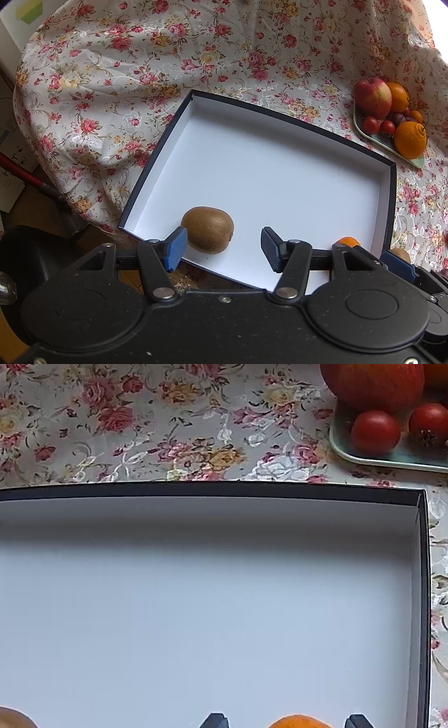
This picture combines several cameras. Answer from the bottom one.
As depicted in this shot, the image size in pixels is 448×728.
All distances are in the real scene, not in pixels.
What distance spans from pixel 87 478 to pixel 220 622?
0.186 metres

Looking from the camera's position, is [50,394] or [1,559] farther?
[50,394]

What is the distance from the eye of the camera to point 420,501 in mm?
231

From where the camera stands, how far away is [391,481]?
0.984 ft

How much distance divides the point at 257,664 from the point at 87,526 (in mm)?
159

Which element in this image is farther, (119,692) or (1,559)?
(1,559)

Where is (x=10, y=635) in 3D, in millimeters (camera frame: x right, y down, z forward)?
(-143, 54, 287)

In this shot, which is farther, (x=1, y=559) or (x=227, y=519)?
(x=1, y=559)

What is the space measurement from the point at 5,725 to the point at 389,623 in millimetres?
211

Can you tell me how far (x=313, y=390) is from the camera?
380 millimetres

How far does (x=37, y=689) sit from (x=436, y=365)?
352 mm

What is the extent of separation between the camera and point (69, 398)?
1.234ft

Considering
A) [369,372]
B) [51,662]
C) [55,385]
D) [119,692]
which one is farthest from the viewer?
[55,385]

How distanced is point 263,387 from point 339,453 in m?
0.114

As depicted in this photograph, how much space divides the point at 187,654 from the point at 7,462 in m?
0.239

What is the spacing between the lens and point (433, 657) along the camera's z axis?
221mm

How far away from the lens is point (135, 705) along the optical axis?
240mm

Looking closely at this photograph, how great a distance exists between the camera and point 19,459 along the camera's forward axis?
371mm

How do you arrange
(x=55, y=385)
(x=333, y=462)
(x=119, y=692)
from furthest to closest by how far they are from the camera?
(x=55, y=385)
(x=333, y=462)
(x=119, y=692)

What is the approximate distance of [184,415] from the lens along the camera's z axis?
390 mm

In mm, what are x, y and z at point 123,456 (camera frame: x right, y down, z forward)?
(-83, -74, 379)

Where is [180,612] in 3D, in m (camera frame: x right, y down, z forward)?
(-0.025, 0.037, 0.267)

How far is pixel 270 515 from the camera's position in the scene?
273mm
